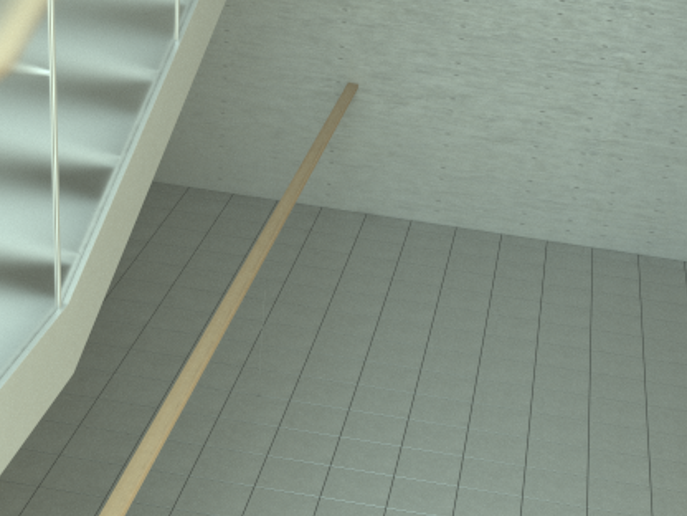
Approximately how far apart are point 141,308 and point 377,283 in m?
1.60

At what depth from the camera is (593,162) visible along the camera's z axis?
10.2m

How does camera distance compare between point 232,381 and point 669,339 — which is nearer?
point 232,381

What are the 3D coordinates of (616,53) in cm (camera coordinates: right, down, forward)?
(177, -125, 996)

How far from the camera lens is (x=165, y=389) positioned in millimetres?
7649

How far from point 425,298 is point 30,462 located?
323 centimetres

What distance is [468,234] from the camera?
34.1ft

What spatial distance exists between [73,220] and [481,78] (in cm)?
603

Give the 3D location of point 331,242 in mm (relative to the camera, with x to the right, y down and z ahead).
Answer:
(-85, -87, 9952)

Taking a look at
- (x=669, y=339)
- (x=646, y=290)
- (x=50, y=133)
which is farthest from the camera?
(x=646, y=290)

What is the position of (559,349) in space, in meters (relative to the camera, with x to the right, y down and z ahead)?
(1.29, 0.54, 8.67)

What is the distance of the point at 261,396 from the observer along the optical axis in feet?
25.2

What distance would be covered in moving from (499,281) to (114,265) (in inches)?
198

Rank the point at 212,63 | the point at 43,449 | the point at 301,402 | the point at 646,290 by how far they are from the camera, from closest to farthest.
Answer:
the point at 43,449 → the point at 301,402 → the point at 646,290 → the point at 212,63

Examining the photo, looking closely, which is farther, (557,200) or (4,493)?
(557,200)

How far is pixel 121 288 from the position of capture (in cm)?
886

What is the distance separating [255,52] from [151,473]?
13.9 feet

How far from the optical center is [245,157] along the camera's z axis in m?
10.6

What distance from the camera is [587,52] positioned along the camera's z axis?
9.98 metres

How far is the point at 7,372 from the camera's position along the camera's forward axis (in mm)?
3933

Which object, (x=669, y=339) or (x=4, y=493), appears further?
(x=669, y=339)

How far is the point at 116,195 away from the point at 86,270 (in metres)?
0.36

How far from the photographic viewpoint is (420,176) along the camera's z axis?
1041 cm
